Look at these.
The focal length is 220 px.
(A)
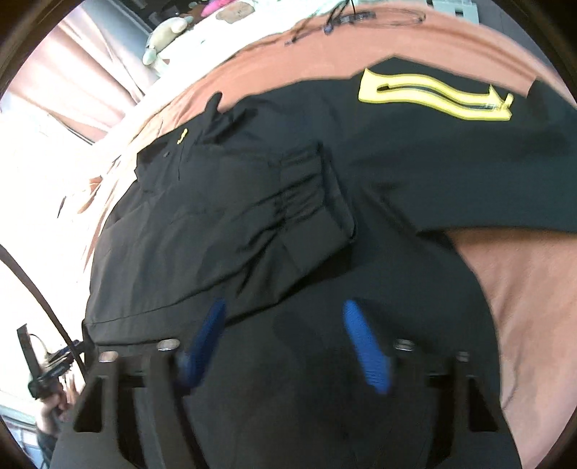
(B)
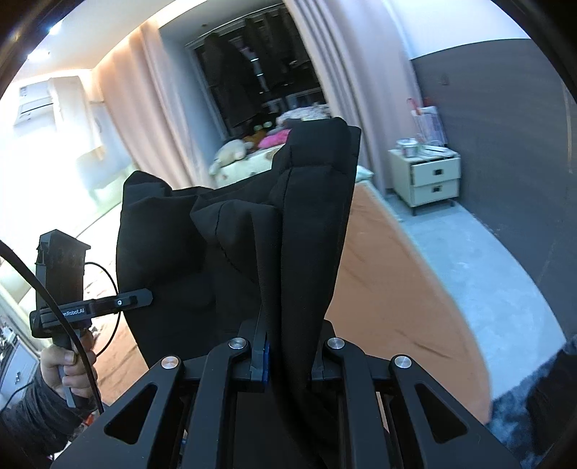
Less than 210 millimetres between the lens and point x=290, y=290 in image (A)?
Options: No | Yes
Yes
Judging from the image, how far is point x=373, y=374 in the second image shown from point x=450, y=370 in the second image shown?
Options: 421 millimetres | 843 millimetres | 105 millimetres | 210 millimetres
421 millimetres
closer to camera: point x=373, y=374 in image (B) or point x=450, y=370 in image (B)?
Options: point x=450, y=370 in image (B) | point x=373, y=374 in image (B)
point x=373, y=374 in image (B)
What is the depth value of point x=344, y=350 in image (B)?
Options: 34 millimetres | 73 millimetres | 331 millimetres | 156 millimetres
73 millimetres
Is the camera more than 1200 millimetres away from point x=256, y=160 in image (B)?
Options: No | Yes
Yes
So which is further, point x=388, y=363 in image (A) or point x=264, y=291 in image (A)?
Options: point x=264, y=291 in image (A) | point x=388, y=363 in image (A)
point x=264, y=291 in image (A)
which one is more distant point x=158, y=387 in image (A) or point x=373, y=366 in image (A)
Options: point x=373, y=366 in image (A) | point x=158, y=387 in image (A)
point x=373, y=366 in image (A)
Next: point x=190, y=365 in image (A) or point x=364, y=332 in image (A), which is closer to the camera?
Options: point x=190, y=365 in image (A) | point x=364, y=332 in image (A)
point x=190, y=365 in image (A)
